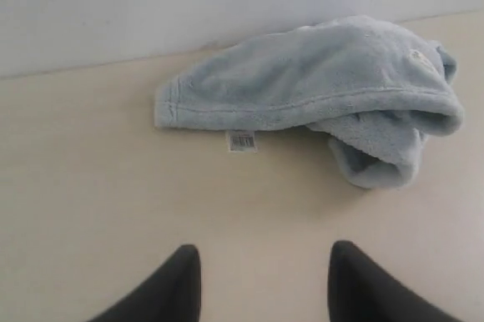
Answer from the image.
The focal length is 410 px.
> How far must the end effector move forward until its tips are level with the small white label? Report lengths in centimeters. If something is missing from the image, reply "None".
approx. 28.4 centimeters
